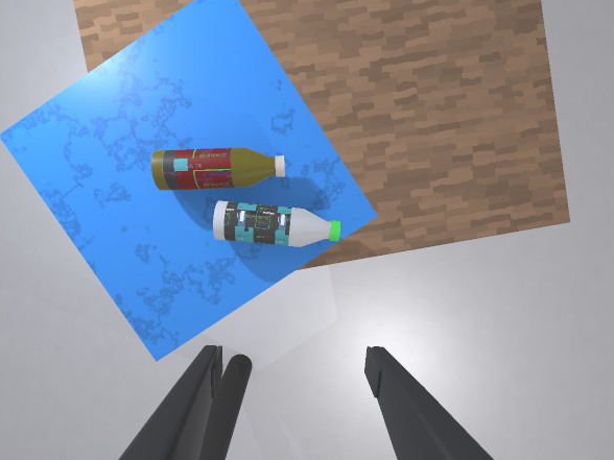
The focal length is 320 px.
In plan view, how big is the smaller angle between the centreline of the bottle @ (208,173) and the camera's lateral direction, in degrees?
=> About 2 degrees
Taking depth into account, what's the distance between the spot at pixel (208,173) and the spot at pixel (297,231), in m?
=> About 0.146 m
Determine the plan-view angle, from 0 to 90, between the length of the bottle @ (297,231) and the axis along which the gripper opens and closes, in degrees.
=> About 4 degrees
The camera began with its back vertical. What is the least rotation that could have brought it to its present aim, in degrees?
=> About 87 degrees
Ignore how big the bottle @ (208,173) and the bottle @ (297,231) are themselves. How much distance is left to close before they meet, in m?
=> About 0.018 m
